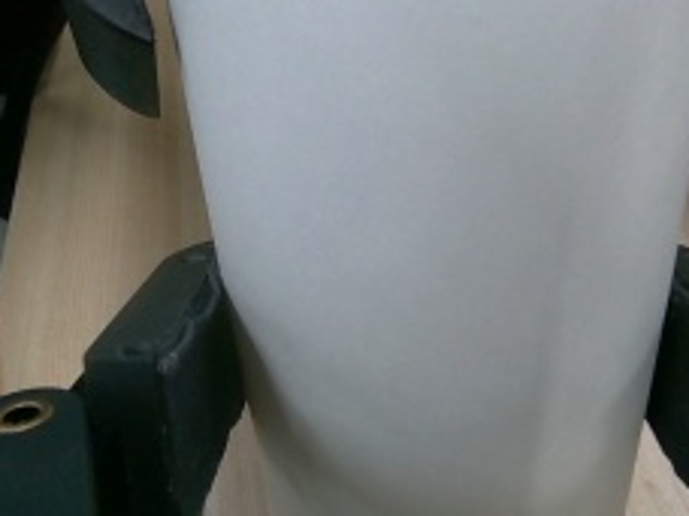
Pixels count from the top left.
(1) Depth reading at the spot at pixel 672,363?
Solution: 8.1 cm
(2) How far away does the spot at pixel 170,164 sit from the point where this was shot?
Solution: 29.2 cm
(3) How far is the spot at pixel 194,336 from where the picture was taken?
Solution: 7.2 cm
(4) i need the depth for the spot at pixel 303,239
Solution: 6.6 cm
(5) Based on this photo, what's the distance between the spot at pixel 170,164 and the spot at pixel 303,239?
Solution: 24.0 cm
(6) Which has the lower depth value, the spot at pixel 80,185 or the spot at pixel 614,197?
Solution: The spot at pixel 614,197
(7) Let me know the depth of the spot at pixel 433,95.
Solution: 5.5 cm
